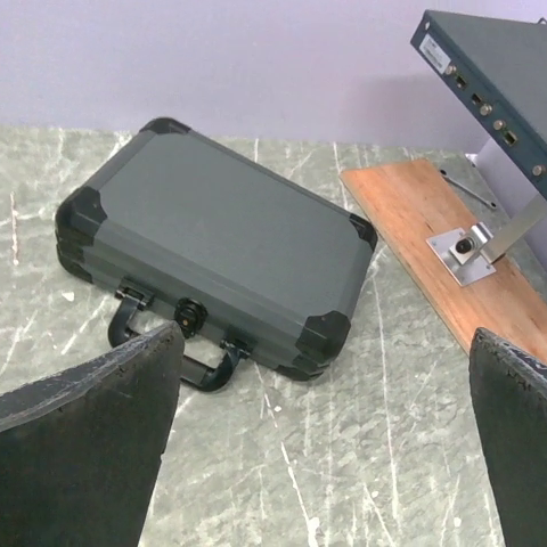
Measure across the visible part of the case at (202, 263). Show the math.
Real span ≈ 31.6 cm
Endpoints: (70, 194), (346, 339)
Span in pixels = √((346 - 70)² + (339 - 194)²) = 312 px
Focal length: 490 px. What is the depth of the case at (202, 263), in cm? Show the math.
Distance = focal length · real span / span in pixels = 490 · 31.6 / 312 = 49.6 cm
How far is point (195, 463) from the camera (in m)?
0.485
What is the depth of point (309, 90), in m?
0.773
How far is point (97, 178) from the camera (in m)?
0.513
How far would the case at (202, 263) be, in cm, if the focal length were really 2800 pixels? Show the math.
Distance = focal length · real span / span in pixels = 2800 · 31.6 / 312 = 283.6 cm
